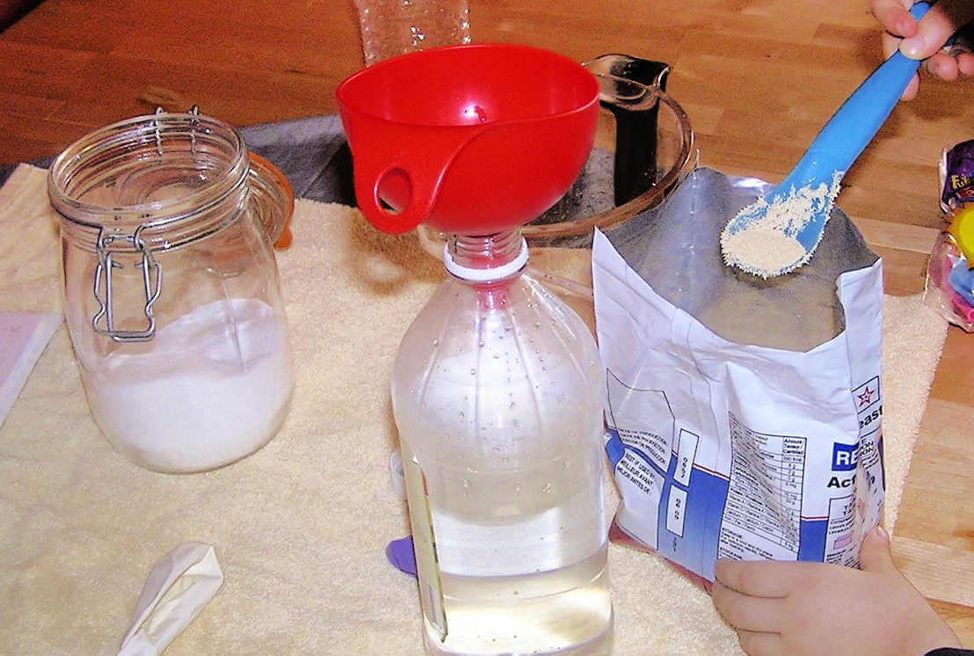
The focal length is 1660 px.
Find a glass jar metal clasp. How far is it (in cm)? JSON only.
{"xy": [106, 287], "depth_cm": 89.5}
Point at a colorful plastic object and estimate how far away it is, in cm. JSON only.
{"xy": [467, 135], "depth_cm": 67.6}
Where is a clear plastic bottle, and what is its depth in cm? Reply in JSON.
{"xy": [504, 460], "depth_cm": 84.8}
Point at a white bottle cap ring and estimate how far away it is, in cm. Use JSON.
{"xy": [486, 271], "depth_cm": 76.3}
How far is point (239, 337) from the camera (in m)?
1.009
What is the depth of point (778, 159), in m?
1.246
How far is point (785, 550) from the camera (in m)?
0.876
